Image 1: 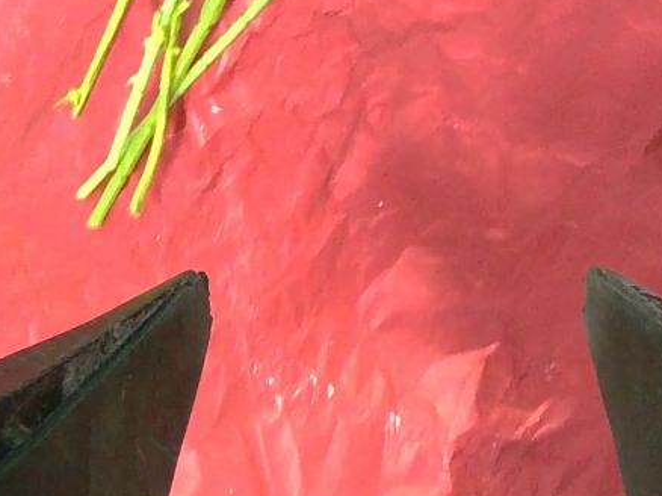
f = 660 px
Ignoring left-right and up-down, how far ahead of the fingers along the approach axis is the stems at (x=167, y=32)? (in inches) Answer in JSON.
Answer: {"estimate_in": 6.0}
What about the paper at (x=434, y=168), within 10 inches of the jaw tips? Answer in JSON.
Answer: {"estimate": true}
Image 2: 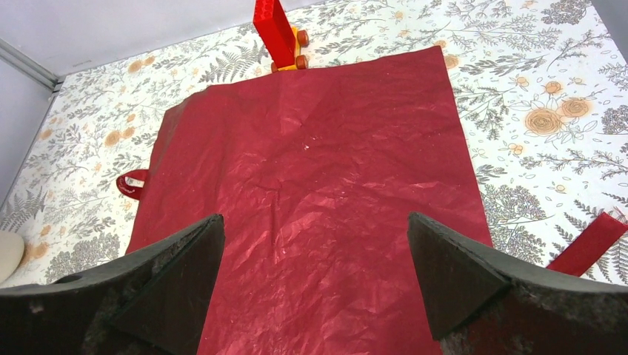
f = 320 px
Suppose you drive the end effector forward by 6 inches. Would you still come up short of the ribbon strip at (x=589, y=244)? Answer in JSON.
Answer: {"estimate": false}
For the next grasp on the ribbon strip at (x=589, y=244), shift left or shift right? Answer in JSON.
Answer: {"estimate": "right"}
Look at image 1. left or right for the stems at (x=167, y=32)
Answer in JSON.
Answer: {"estimate": "left"}
